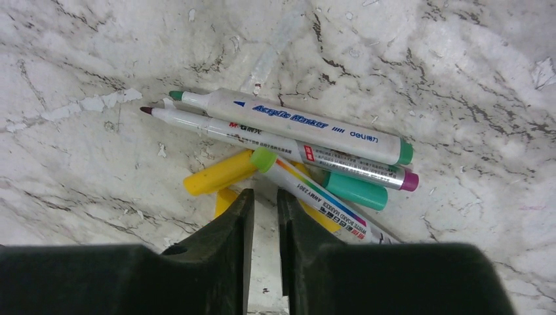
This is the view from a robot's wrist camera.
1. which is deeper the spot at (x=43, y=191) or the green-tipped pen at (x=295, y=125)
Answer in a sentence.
The spot at (x=43, y=191) is more distant.
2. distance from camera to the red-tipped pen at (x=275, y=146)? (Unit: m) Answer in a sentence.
The red-tipped pen at (x=275, y=146) sits about 0.129m away.
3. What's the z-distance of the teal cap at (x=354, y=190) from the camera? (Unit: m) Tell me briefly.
Looks like 0.132m.
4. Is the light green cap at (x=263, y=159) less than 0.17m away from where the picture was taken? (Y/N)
Y
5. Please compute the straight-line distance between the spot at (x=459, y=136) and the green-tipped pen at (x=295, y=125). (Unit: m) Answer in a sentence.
I get 0.073m.
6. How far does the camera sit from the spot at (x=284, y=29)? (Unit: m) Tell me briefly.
Around 0.116m.
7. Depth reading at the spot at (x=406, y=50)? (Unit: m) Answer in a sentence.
It's roughly 0.113m from the lens.
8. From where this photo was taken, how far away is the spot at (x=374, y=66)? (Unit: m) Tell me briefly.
Estimated at 0.117m.
